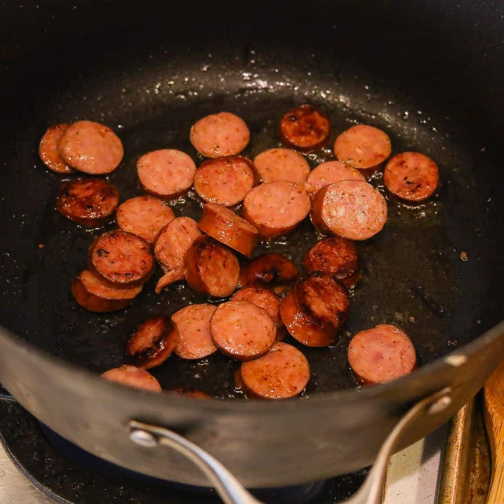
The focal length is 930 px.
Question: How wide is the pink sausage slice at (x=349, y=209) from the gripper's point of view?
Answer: Measured across, the pink sausage slice at (x=349, y=209) comes to 3.5 centimetres.

